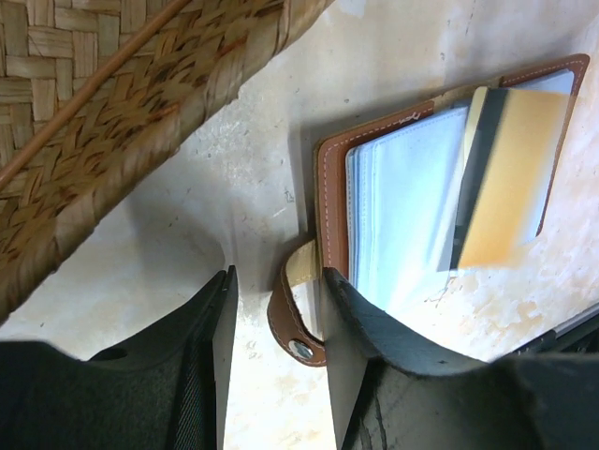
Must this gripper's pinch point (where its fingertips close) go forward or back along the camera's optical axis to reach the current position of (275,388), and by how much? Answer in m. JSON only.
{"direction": "forward", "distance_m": 0.045}

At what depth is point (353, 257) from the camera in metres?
0.162

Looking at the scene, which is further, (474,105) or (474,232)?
(474,232)

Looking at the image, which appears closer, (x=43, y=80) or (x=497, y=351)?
(x=43, y=80)

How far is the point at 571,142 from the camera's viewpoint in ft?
0.796

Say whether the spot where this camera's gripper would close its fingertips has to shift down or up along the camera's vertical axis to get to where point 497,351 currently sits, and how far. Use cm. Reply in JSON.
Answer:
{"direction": "down", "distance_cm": 7.6}

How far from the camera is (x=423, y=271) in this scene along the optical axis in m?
0.194

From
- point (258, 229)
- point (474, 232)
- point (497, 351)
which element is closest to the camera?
point (258, 229)

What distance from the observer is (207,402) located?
8.4 cm

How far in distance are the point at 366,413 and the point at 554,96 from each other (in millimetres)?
185

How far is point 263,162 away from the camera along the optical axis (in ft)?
0.459

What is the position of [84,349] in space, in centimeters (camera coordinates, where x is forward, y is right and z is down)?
(13.2, -7.3, 4.2)

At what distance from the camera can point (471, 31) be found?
0.165m

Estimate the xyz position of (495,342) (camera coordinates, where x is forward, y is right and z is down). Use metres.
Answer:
(0.306, 0.145, 0.087)

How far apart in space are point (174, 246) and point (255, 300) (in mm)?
44

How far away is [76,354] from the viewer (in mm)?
132

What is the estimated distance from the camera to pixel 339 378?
0.099 metres

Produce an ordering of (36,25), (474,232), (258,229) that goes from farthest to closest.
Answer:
(474,232) → (258,229) → (36,25)

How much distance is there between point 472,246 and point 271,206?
11.3 cm

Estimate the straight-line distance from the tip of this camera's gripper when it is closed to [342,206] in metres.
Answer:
0.035

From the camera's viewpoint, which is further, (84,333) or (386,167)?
(386,167)

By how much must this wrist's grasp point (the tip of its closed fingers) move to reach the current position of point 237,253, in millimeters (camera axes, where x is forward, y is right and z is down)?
(1, -15, -9)

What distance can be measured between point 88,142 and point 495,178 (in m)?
0.172

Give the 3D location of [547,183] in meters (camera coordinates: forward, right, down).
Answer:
(0.221, 0.132, -0.022)

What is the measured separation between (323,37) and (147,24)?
2.26 inches

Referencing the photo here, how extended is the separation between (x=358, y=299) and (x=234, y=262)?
2.27 inches

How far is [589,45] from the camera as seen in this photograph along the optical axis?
0.695 ft
